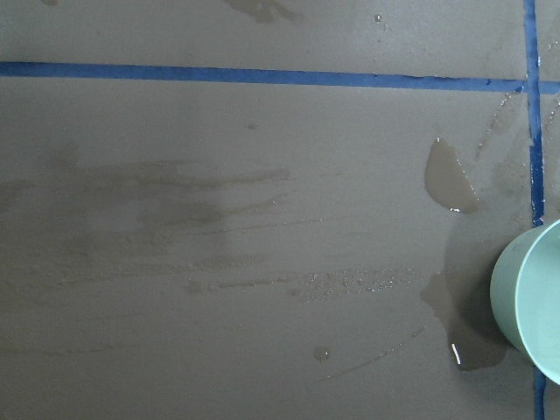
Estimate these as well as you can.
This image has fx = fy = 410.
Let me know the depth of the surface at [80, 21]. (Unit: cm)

It's about 28.0cm away.

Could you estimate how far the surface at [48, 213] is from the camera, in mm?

274mm or so.

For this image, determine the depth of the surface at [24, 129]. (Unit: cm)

27.4cm or so.

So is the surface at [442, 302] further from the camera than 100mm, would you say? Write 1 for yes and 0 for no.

1

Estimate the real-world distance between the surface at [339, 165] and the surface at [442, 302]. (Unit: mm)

About 127mm.

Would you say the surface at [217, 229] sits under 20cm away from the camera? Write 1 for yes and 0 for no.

0

